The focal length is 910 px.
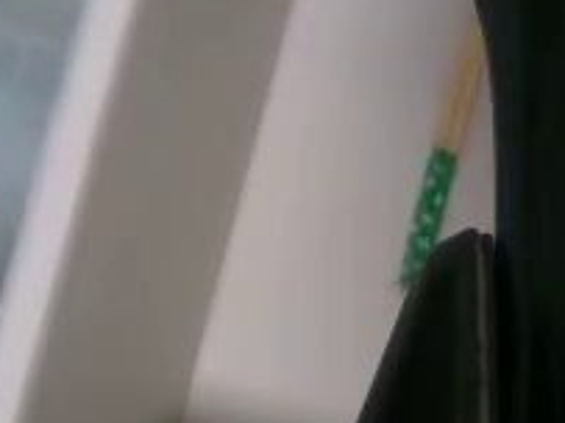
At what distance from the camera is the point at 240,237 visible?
0.48 meters

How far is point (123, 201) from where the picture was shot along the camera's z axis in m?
0.38

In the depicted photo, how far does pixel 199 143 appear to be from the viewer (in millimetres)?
429

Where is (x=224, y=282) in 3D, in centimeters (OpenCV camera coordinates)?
(-2.8, 3.7, 48.4)

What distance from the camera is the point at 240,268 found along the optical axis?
0.48 metres

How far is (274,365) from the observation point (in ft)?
1.55

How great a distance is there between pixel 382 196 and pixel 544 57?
1.120ft

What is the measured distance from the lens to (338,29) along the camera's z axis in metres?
0.49

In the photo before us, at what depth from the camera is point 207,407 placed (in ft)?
1.57

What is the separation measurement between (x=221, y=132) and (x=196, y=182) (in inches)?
1.15

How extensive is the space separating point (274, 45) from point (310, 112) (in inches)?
1.46

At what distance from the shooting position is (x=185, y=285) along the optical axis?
0.45m

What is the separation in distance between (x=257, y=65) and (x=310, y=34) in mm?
39

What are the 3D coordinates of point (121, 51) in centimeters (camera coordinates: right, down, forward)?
(-5.6, -5.7, 35.9)

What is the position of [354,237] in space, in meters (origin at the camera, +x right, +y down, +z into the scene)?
(0.038, 0.013, 0.473)

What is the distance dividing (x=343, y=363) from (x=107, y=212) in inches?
6.03

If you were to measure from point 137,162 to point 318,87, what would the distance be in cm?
13.3

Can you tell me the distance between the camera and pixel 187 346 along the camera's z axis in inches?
18.31
